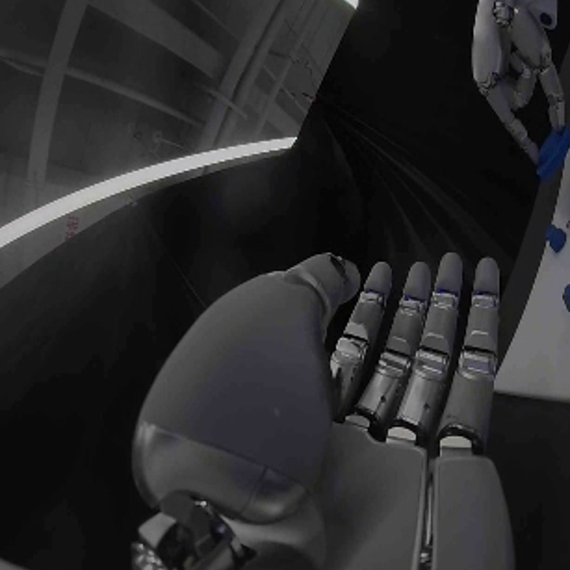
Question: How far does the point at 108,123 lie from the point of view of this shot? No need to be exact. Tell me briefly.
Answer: The depth of the point at 108,123 is 1.8 metres.

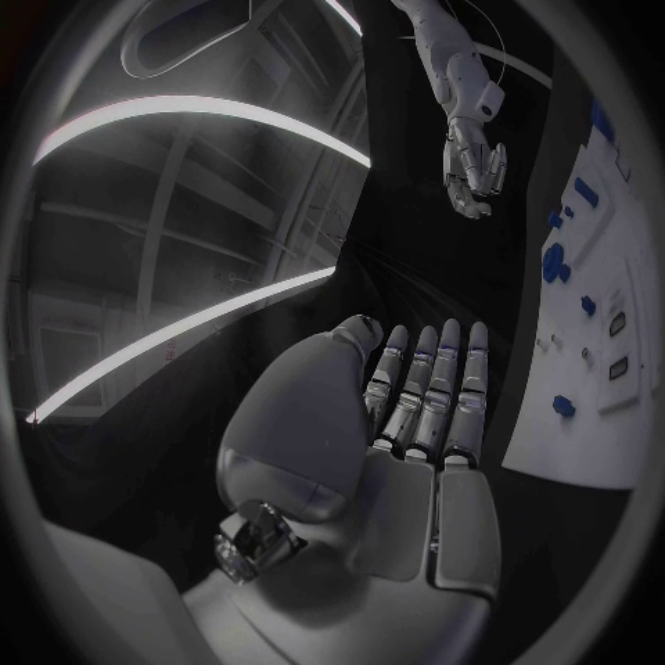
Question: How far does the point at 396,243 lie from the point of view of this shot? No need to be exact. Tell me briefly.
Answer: The depth of the point at 396,243 is 1.5 metres.

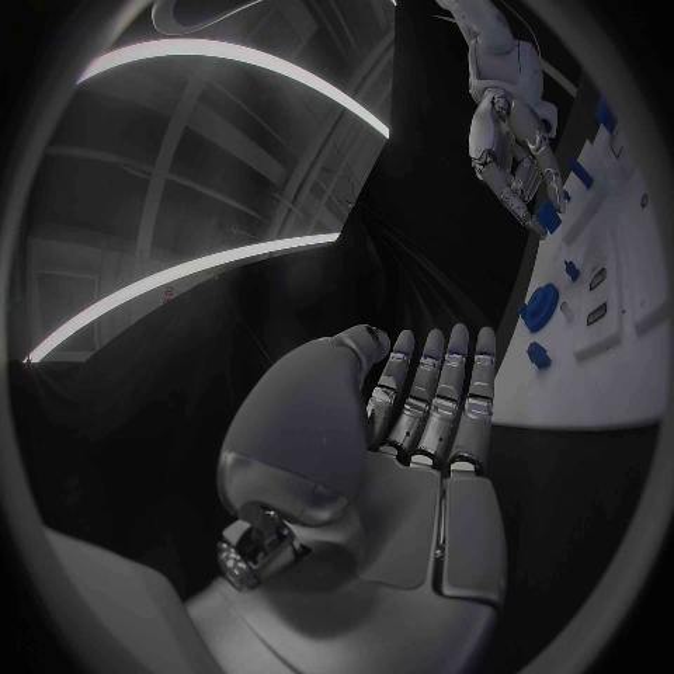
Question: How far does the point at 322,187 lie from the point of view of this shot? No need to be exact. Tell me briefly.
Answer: The depth of the point at 322,187 is 2.7 metres.

